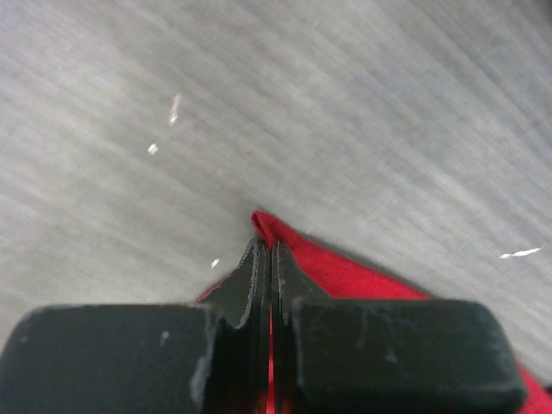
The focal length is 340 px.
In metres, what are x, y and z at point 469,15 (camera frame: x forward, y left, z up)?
(0.139, -0.080, 0.080)

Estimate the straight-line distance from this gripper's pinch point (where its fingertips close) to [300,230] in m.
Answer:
0.017

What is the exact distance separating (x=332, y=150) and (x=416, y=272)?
3.06 inches

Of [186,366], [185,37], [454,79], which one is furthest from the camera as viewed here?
[454,79]

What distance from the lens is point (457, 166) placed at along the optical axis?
157 millimetres

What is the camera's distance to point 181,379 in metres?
0.030

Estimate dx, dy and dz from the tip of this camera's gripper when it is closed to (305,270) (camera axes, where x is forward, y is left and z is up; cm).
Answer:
(0.9, -1.7, -1.0)

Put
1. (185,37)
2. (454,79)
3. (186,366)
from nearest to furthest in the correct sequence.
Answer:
(186,366)
(185,37)
(454,79)

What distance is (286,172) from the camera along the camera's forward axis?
0.475ft

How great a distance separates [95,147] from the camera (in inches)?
5.11

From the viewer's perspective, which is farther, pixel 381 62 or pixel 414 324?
pixel 381 62

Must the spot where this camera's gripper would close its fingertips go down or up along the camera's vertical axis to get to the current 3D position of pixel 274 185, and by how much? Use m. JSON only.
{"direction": "up", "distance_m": 0.028}

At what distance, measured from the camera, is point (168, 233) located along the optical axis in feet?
0.472

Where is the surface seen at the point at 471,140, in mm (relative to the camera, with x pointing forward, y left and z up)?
(155, -90, 32)

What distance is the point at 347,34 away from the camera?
0.133 m

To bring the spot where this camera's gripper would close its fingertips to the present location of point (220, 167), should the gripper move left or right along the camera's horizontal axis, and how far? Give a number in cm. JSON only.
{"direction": "left", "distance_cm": 2.0}

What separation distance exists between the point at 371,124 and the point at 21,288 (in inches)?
6.42

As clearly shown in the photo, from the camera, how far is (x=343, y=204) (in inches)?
6.04

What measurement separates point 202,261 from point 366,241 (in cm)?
7.7

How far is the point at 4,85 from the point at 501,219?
0.728ft

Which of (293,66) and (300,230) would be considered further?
(300,230)

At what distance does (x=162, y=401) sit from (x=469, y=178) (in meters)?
0.169

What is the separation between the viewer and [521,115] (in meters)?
0.155

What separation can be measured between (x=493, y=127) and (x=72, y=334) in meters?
0.178

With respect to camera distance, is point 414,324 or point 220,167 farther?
point 220,167

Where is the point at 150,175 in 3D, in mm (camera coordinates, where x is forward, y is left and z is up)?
(136, 51, 13)

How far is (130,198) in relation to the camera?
13.7 centimetres
